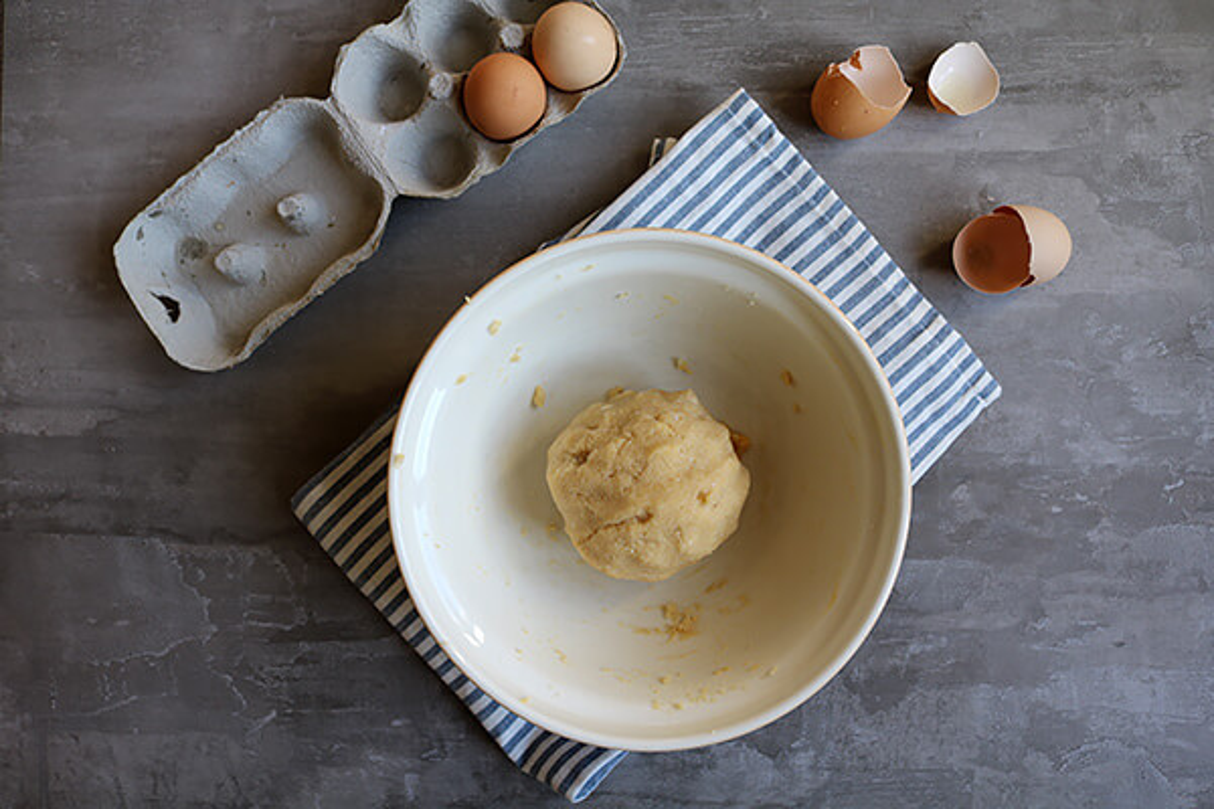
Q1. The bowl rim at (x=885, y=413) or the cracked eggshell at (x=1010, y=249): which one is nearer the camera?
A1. The bowl rim

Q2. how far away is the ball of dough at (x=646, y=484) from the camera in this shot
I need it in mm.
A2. 485mm

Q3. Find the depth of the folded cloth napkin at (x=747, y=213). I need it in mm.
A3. 555mm

